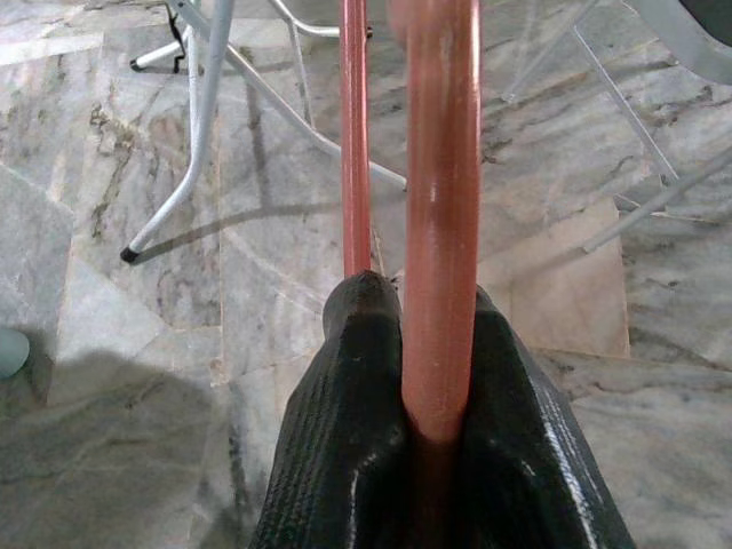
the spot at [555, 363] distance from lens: 799 mm
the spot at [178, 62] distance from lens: 1138 mm
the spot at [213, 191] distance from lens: 968 mm
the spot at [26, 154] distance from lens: 1041 mm
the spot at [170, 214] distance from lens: 873 mm
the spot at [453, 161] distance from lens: 56 mm
